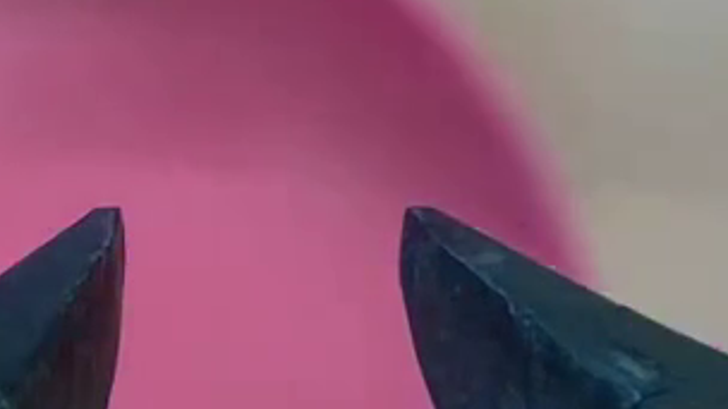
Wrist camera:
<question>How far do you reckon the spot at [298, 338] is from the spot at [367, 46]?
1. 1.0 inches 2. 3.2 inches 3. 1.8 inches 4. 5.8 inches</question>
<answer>2</answer>
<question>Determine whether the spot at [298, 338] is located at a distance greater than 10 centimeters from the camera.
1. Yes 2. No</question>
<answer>1</answer>
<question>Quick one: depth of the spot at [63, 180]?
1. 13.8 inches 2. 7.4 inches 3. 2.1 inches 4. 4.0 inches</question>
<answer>2</answer>
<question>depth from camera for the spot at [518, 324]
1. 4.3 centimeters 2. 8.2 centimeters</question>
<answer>2</answer>
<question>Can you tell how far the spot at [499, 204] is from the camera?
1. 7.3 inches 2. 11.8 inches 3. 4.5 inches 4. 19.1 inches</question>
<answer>1</answer>
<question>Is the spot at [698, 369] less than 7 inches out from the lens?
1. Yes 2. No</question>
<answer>1</answer>
